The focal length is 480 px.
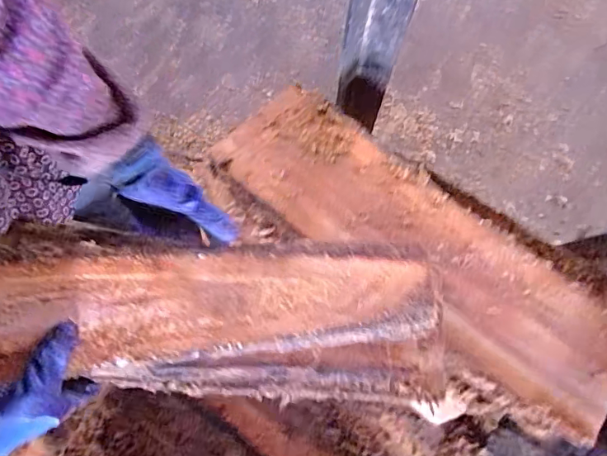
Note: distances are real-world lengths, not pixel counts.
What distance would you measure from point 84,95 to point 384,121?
3.114ft

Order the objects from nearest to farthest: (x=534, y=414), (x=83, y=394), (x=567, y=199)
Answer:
(x=83, y=394), (x=534, y=414), (x=567, y=199)

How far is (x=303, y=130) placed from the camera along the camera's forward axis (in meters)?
0.602

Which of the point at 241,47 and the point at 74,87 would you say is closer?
the point at 74,87

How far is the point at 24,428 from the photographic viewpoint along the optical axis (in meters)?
0.399

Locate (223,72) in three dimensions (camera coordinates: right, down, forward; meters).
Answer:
(-0.222, -0.426, 1.269)

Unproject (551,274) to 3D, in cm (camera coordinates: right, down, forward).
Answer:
(28.7, 5.3, 58.8)

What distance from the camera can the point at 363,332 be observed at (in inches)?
19.19

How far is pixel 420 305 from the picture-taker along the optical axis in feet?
1.633

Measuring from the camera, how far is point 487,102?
1251mm

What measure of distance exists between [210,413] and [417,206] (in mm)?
419

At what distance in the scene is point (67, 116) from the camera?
1.333 ft

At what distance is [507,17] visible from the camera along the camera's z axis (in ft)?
4.263

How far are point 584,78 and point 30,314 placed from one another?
1.383 metres

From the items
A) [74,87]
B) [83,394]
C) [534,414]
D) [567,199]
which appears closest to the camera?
[74,87]

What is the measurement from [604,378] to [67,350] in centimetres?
56.6

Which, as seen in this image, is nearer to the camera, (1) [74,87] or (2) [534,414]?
(1) [74,87]

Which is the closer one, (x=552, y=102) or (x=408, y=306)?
(x=408, y=306)

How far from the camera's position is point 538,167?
1245 millimetres

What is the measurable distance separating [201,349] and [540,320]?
38.5 centimetres

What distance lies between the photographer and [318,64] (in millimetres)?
1251

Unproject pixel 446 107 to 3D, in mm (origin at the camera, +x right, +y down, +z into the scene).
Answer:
(362, -310, 1246)
